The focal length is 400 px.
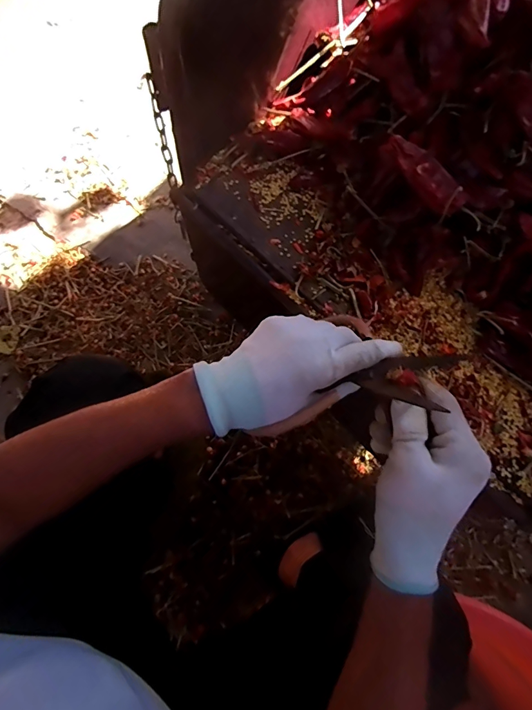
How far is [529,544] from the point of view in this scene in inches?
31.53

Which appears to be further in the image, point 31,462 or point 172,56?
point 172,56

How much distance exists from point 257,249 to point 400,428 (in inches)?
10.82

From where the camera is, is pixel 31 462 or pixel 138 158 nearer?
pixel 31 462

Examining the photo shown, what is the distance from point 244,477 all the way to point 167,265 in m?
0.508

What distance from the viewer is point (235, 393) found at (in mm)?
313

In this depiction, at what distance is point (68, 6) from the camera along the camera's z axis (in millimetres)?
1165

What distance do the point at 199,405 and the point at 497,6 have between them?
41.7 cm

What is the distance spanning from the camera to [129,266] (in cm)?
94.1

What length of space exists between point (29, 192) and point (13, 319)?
333 millimetres

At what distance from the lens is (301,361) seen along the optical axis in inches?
11.64

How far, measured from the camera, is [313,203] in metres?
0.489

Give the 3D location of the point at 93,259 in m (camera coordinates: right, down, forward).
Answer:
(-0.407, -0.226, 0.942)

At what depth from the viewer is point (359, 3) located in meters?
0.496

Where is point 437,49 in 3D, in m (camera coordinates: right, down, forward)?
(0.164, -0.293, 0.383)

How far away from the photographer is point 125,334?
89.9cm

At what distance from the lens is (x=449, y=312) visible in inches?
17.46

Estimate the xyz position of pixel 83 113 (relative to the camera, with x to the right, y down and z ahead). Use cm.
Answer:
(-48.7, -64.5, 106.5)

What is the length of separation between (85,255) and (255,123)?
1.979 feet

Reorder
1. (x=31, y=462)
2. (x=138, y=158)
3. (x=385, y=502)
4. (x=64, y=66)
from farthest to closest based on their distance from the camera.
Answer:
1. (x=64, y=66)
2. (x=138, y=158)
3. (x=31, y=462)
4. (x=385, y=502)

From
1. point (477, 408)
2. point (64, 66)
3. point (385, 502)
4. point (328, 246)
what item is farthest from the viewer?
point (64, 66)

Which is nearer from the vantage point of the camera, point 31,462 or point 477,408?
point 31,462

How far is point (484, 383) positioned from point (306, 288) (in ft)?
0.699
